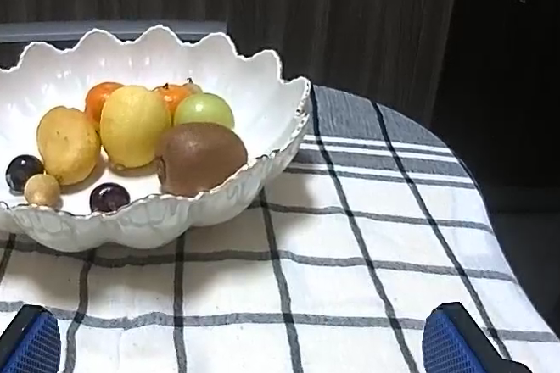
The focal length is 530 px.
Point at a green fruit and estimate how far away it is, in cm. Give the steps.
Pixel: (205, 110)
Edge pixels: (176, 108), (231, 111)
Size in the image = √((231 − 176)² + (111 − 108)²) = 55 px
Real size ≈ 4.2 cm
Depth = focal length × real size / size in the image = 530 × 4.2 / 55 = 40.5 cm
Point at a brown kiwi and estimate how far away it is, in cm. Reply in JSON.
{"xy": [201, 158], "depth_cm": 34.0}
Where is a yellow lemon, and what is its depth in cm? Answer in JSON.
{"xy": [136, 124], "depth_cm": 37.0}
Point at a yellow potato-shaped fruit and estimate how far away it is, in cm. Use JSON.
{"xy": [65, 146], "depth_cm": 36.6}
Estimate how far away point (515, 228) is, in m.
0.66
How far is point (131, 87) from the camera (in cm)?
38.5
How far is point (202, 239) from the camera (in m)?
0.34
